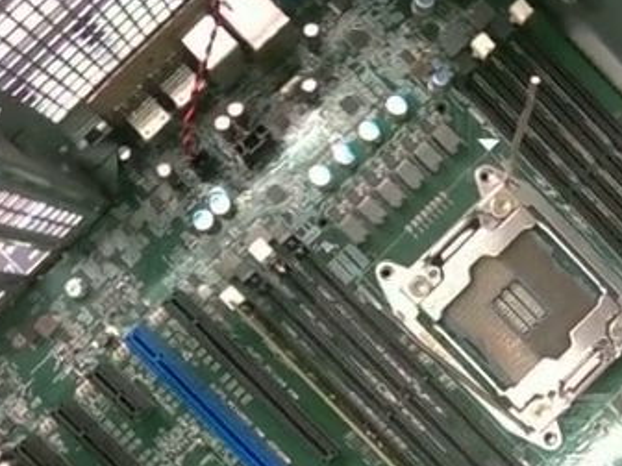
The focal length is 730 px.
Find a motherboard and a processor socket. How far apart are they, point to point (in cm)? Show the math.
Motherboard: pixel (350, 313), depth ≈ 29.0 cm
Processor socket: pixel (510, 298), depth ≈ 29.4 cm
Gap in the image plane ≈ 6.4 cm
Depth gap = 29.4 - 29.0 = 0.4 cm
Total distance = sqrt(gap in the image plane^2 + depth gap^2) = sqrt(6.4^2 + 0.4^2) = 6.4 cm
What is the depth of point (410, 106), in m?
0.292
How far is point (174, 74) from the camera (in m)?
0.274
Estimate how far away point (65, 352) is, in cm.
28.8
